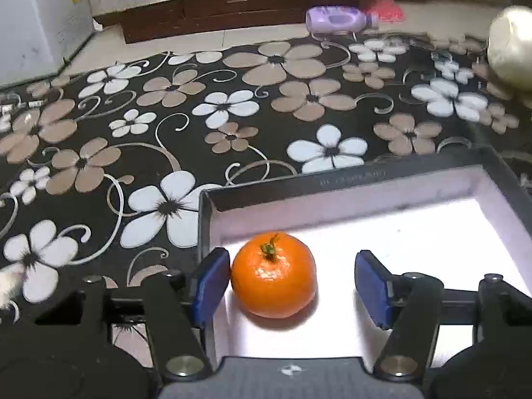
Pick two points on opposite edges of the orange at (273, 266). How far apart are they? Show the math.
True span ≈ 4.0 cm
Edge pixels: (273, 232), (273, 318)
Span in pixels = 318 - 232 = 86 px
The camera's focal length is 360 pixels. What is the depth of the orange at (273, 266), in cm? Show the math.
Depth = focal length × true span / span in pixels = 360 × 4.0 / 86 = 16.7 cm
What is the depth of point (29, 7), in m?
1.14
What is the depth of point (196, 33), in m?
1.61
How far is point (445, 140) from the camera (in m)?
0.28
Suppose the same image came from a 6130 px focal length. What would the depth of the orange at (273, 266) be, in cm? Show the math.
Depth = focal length × true span / span in pixels = 6130 × 4.0 / 86 = 285.1 cm
